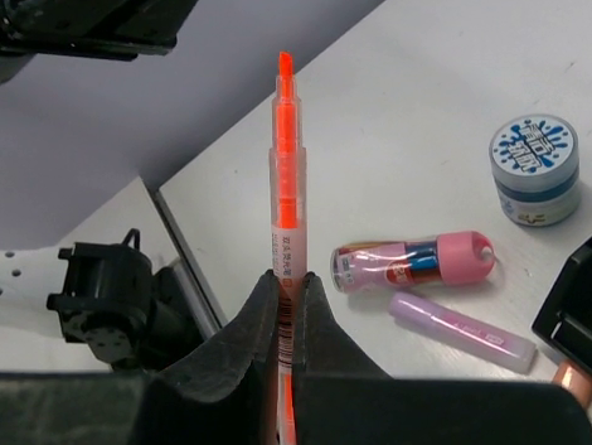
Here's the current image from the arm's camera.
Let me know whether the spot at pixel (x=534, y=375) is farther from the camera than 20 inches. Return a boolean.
false
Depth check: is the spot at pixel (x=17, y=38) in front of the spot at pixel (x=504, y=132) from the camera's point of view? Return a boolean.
true
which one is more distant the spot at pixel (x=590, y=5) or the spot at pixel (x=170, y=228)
the spot at pixel (x=170, y=228)
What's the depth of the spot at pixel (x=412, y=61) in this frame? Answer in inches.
23.4 inches
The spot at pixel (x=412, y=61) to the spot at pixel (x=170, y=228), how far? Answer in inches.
14.5 inches
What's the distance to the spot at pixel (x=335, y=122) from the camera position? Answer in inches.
23.5 inches
